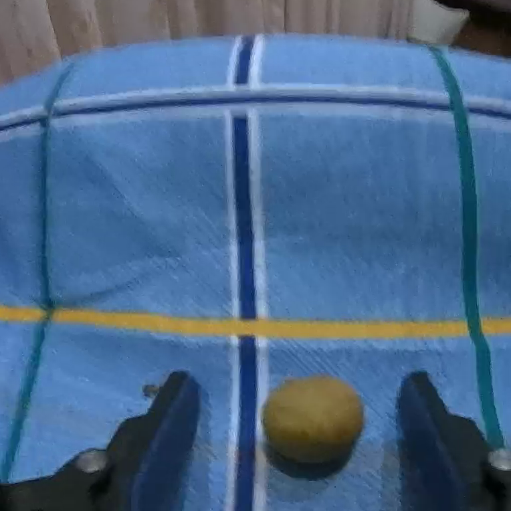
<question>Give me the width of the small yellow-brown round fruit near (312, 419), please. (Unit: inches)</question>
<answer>1.1 inches wide.</answer>
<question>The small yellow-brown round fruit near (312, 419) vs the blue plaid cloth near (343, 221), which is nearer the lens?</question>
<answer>It's the small yellow-brown round fruit.</answer>
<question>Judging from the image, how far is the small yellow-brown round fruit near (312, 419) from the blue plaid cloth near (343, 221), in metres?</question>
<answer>0.066 metres</answer>
